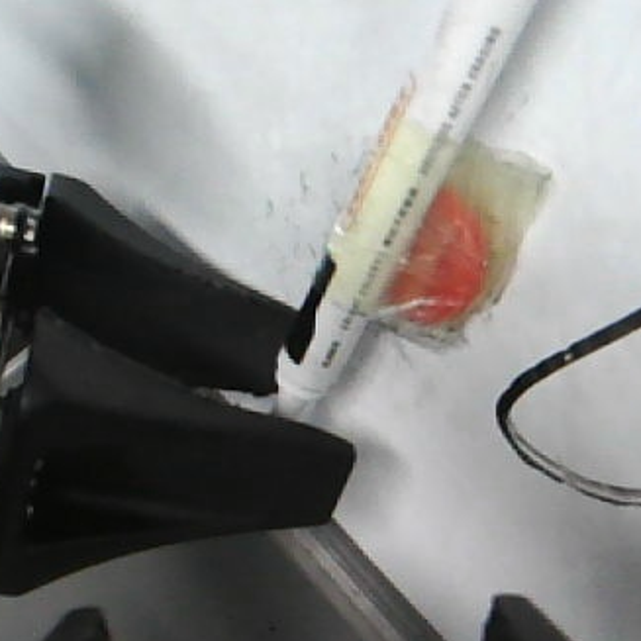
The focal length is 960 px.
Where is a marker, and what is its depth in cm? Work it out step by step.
Position in the image: (434, 112)
Edges: (366, 161), (434, 196)
Apparent size = √((434 - 366)² + (196 - 161)²) = 76 px
Actual size ≈ 1.6 cm
Depth = focal length × actual size / apparent size = 960 × 1.6 / 76 = 20.2 cm
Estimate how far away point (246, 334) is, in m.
0.231
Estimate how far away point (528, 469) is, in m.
0.210
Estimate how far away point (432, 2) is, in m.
0.199
